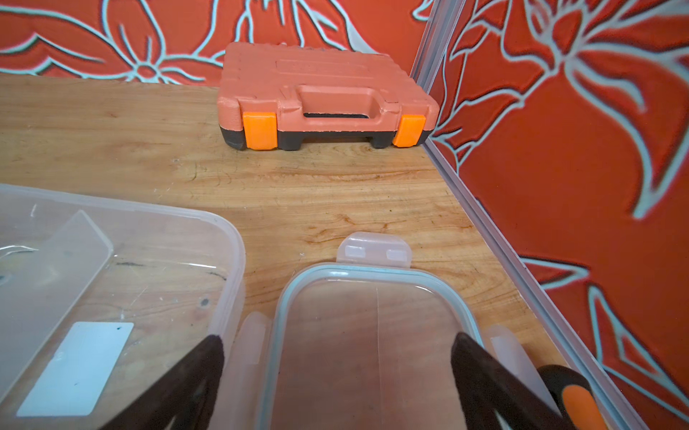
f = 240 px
In its own frame, the gripper should go toward the white sticker by 5.8 inches to the left and 2.1 inches down.
The fingertips would come level with the white sticker after a forward move of 0.5 inches.
